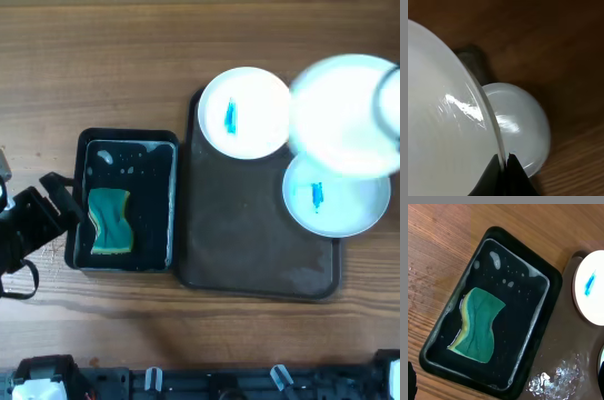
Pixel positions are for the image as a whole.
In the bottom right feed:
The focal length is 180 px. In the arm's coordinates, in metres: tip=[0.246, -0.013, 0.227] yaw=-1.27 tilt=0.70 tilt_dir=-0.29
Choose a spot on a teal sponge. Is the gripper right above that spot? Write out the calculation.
Teal sponge: at (477, 324)
Going straight down, the gripper lands at: (447, 339)
Gap right in the picture ≈ 0.050 m
Gap up in the picture ≈ 0.026 m
Picture right, in the arm's axes = (cos(yaw), sin(yaw)) = (cos(-1.27), sin(-1.27)) = (0.296, -0.955)
Picture up, in the arm's axes = (-sin(yaw), cos(yaw)) = (0.955, 0.296)
Move = gap right * picture right + gap up * picture up = 0.050 * (0.296, -0.955) + 0.026 * (0.955, 0.296) = (0.040, -0.040) m
Goal = tip + move = (0.246, -0.013) + (0.040, -0.040) = (0.286, -0.053) m
Length of the move = sqrt(0.040^2 + (-0.040)^2) = 0.057 m
Lined up (within 0.02 m)? 0.057 >= 0.02, so no
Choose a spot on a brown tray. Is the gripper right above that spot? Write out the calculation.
Brown tray: at (563, 373)
Going straight down, the gripper lands at: (447, 339)
Gap right in the picture ≈ 0.255 m
Gap up in the picture ≈ -0.081 m
Picture right, in the arm's axes = (cos(yaw), sin(yaw)) = (cos(-1.27), sin(-1.27)) = (0.296, -0.955)
Picture up, in the arm's axes = (-sin(yaw), cos(yaw)) = (0.955, 0.296)
Move = gap right * picture right + gap up * picture up = 0.255 * (0.296, -0.955) + (-0.081) * (0.955, 0.296) = (-0.002, -0.268) m
Goal = tip + move = (0.246, -0.013) + (-0.002, -0.268) = (0.244, -0.281) m
Length of the move = sqrt((-0.002)^2 + (-0.268)^2) = 0.268 m
Lined up (within 0.02 m)? 0.268 >= 0.02, so no
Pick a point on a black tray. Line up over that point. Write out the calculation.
Black tray: at (548, 306)
Going straight down, the gripper lands at: (447, 339)
Gap right in the picture ≈ 0.205 m
Gap up in the picture ≈ 0.067 m
Picture right, in the arm's axes = (cos(yaw), sin(yaw)) = (cos(-1.27), sin(-1.27)) = (0.296, -0.955)
Picture up, in the arm's axes = (-sin(yaw), cos(yaw)) = (0.955, 0.296)
Move = gap right * picture right + gap up * picture up = 0.205 * (0.296, -0.955) + 0.067 * (0.955, 0.296) = (0.125, -0.176) m
Goal = tip + move = (0.246, -0.013) + (0.125, -0.176) = (0.371, -0.189) m
Length of the move = sqrt(0.125^2 + (-0.176)^2) = 0.216 m
Lined up before moving (within 0.02 m)? 0.216 >= 0.02, so no
